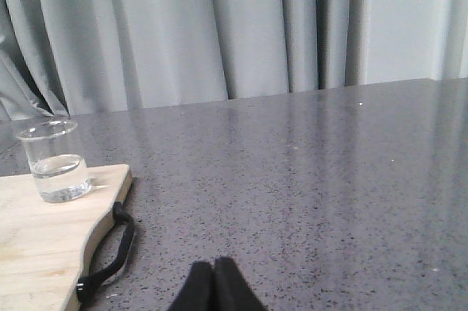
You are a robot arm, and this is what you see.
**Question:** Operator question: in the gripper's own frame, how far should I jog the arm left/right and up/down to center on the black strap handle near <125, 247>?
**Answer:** left by 6.3 centimetres, down by 6.9 centimetres

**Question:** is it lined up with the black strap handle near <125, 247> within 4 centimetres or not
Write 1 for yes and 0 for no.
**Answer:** 0

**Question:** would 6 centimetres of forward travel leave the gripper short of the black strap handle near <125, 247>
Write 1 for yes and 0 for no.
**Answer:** 1

